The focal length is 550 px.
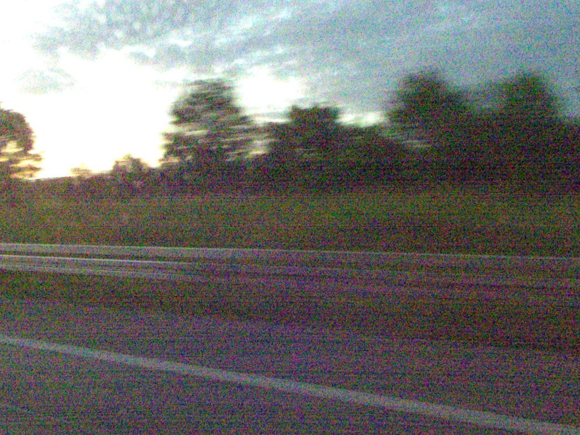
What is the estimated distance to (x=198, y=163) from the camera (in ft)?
88.7

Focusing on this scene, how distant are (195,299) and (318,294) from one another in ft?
6.74

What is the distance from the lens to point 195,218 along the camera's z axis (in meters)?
14.5

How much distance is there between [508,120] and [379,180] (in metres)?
9.55

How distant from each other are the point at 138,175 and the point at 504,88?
42980 millimetres

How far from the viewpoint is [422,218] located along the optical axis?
11.9 metres

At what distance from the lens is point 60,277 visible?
11407mm

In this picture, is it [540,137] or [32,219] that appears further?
[540,137]

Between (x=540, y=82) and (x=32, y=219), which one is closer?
(x=32, y=219)

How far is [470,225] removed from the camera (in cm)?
1172

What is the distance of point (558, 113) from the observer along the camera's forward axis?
36.4m

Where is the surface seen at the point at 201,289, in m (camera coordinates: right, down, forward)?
(-1.53, 1.20, 9.32)

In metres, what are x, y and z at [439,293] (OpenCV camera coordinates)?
(1.89, 0.94, 7.48)

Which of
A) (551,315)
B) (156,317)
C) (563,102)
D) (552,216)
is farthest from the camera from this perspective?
(563,102)

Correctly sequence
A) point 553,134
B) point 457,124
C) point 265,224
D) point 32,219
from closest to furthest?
point 265,224
point 32,219
point 553,134
point 457,124

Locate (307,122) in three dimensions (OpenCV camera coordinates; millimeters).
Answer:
(1392, -8102, 49683)

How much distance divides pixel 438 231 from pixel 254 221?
4783mm

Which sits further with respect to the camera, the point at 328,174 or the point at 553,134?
the point at 328,174

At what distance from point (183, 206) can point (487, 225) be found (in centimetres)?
874

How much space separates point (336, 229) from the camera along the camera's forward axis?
1263cm

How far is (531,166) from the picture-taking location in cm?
3588

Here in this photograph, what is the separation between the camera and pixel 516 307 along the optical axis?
7.42 m

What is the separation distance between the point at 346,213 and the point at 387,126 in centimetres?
3455
